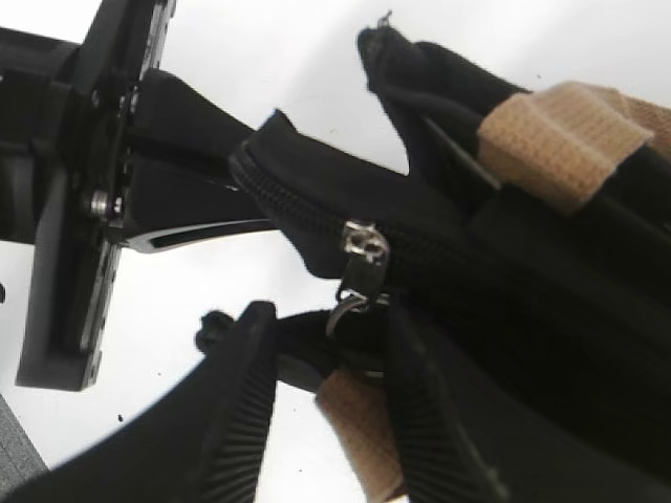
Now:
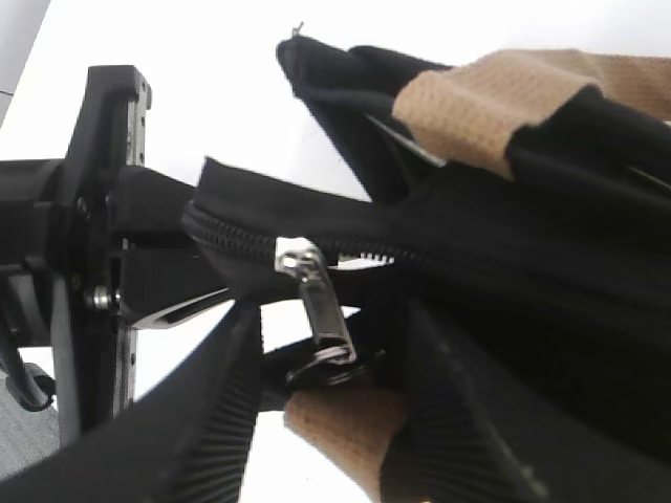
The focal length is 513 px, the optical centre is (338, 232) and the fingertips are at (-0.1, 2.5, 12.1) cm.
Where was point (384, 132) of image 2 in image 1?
[438, 136]
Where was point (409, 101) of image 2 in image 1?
[501, 122]
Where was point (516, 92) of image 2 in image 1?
[587, 132]
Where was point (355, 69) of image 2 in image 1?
[423, 68]
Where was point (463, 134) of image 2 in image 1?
[553, 170]
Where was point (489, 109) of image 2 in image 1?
[582, 150]
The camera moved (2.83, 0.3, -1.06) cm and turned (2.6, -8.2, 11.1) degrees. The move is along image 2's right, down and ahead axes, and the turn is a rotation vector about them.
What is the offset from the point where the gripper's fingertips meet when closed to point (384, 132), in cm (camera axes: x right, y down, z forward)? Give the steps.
In image 1: (438, 136)
Lens distortion: small
Without the rotation = (438, 136) rotated by (-2.6, 8.2, -11.1) degrees = (496, 132)
Disparity in x = 496 - 384 = 112 px
Pixels from centre = 496 - 338 = 158 px
Depth = (focal length · move right - pixels from centre · move ahead) / disparity = (513 · 2.83 - 158 · (-1.06)) / 112 = (1451.79 - (-167.48)) / 112 = 1619.27 / 112 = 14.5 cm
Right of the camera = (x - centre x) · depth / focal length = (384 - 338) · 14.5 / 513 = 1.3 cm
Down from the camera = (y - centre y) · depth / focal length = (132 - 232) · 14.5 / 513 = -2.8 cm
From the fingertips = (right, down, depth) - fingertips = (1.3, -2.8, 14.5) - (-0.1, 2.5, 12.1) = (1.4, -5.3, 2.4) cm
Between the fingers? no
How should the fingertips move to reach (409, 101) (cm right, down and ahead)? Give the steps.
In image 1: (501, 122)
Lens distortion: small
Without the rotation = (501, 122) rotated by (-2.6, 8.2, -11.1) degrees = (560, 103)
Disparity in x = 560 - 409 = 151 px
Pixels from centre = 560 - 338 = 222 px
Depth = (focal length · move right - pixels from centre · move ahead) / disparity = (513 · 2.83 - 222 · (-1.06)) / 151 = (1451.79 - (-235.32)) / 151 = 1687.11 / 151 = 11.2 cm
Right of the camera = (x - centre x) · depth / focal length = (409 - 338) · 11.2 / 513 = 1.6 cm
Down from the camera = (y - centre y) · depth / focal length = (101 - 232) · 11.2 / 513 = -2.9 cm
From the fingertips = (right, down, depth) - fingertips = (1.6, -2.9, 11.2) - (-0.1, 2.5, 12.1) = (1.7, -5.4, -0.9) cm
Between the fingers? no
